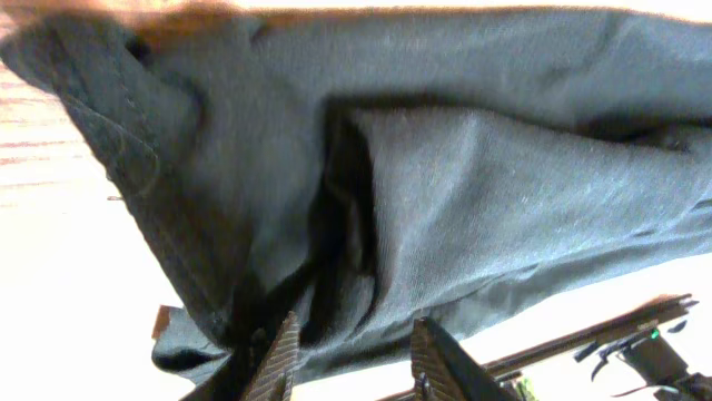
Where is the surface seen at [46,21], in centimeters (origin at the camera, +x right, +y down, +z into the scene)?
(-6.9, -4.0, 8.0)

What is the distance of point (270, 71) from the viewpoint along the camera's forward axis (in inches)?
4.06

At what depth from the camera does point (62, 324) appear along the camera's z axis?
15.2 centimetres

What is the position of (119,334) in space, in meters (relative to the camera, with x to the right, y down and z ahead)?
(-0.112, 0.063, 0.169)

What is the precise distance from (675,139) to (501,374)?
380 millimetres

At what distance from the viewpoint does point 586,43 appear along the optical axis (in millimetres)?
138

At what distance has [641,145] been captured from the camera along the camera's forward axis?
0.19 metres

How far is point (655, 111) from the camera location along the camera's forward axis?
0.18 metres

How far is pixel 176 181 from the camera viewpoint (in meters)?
0.11

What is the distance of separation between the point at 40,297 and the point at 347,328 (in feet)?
0.39

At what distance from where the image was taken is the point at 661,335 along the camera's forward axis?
20.14 inches

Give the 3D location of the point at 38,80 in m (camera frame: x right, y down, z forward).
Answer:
(-0.076, -0.029, 0.086)

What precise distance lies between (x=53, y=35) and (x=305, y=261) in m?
0.10

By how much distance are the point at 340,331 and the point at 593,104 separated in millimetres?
152

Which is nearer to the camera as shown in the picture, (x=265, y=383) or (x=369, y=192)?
(x=265, y=383)

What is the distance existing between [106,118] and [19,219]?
0.169 feet

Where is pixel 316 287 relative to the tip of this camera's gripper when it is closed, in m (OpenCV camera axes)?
(-0.016, 0.002, 0.054)

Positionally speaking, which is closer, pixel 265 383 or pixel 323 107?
pixel 265 383

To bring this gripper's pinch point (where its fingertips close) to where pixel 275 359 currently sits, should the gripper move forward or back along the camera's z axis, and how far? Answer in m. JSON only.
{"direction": "back", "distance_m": 0.022}

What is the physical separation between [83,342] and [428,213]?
0.547ft

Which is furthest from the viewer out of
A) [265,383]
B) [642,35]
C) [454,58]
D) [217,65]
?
[642,35]

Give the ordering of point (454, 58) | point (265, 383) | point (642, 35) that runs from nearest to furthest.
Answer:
point (265, 383) < point (454, 58) < point (642, 35)

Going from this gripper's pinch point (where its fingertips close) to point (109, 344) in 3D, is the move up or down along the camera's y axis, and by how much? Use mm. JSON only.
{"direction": "down", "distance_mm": 35}

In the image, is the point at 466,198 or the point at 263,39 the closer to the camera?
the point at 263,39

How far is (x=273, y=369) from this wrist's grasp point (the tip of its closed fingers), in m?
0.03

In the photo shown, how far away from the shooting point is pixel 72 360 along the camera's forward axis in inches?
6.77

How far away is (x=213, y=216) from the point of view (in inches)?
4.75
